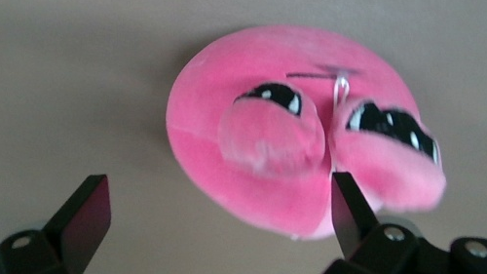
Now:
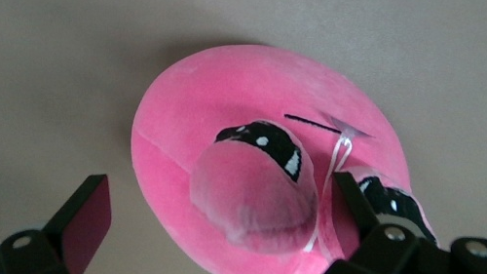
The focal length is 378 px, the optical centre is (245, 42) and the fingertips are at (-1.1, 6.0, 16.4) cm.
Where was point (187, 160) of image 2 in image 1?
[217, 135]
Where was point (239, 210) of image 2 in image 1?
[257, 145]
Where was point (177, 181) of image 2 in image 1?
[214, 154]
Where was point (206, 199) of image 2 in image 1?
[231, 147]
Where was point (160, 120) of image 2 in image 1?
[186, 110]
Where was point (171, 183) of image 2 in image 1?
[209, 157]
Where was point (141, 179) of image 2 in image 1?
[185, 165]
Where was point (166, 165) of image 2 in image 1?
[201, 144]
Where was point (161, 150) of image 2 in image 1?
[193, 134]
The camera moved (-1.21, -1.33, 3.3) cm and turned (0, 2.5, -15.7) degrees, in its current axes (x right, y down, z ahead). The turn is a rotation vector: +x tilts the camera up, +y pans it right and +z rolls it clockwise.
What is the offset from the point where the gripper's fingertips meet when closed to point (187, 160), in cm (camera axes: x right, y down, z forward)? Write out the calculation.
Match in image 1: (217, 135)
Lens distortion: small
Without the rotation = (217, 135) rotated by (0, -2.5, 15.7) degrees = (176, 122)
Parallax in y = 122 - 160 = -38 px
Pixels from centre = 122 - 42 = 80 px
Depth = (focal length * move down - pixels from centre * move ahead) / parallax = (378 * (-1.33) - 80 * 3.3) / (-38) = (-502.74 - 264) / (-38) = -766.74 / (-38) = 20.2 cm
Right of the camera = (x - centre x) * depth / focal length = (187 - 245) * 20.2 / 378 = -3.1 cm
Down from the camera = (y - centre y) * depth / focal length = (160 - 42) * 20.2 / 378 = 6.3 cm
From the fingertips = (right, down, depth) - fingertips = (-3.1, 6.3, 20.2) - (-1.1, 6.0, 16.4) = (-2.0, 0.3, 3.8) cm
Would closing now pinch that exact spot? no
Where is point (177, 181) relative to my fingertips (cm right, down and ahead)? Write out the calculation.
Match in image 1: (214, 154)
Lens distortion: small
Without the rotation = (214, 154) rotated by (0, -2.5, 15.7) degrees = (168, 140)
Parallax in y = 140 - 181 = -41 px
Pixels from centre = 140 - 42 = 98 px
Depth = (focal length * move down - pixels from centre * move ahead) / parallax = (378 * (-1.33) - 98 * 3.3) / (-41) = (-502.74 - 323.4) / (-41) = -826.14 / (-41) = 20.1 cm
Right of the camera = (x - centre x) * depth / focal length = (177 - 245) * 20.1 / 378 = -3.6 cm
Down from the camera = (y - centre y) * depth / focal length = (181 - 42) * 20.1 / 378 = 7.4 cm
From the fingertips = (right, down, depth) - fingertips = (-3.6, 7.4, 20.1) - (-1.1, 6.0, 16.4) = (-2.5, 1.4, 3.7) cm
Would closing now pinch that exact spot? no
